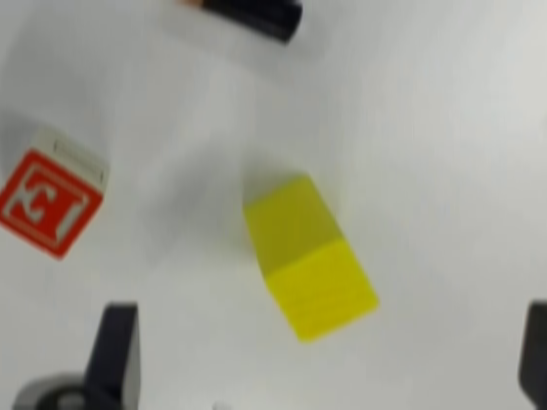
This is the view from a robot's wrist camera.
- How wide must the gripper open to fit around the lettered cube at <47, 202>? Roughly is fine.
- 3 cm
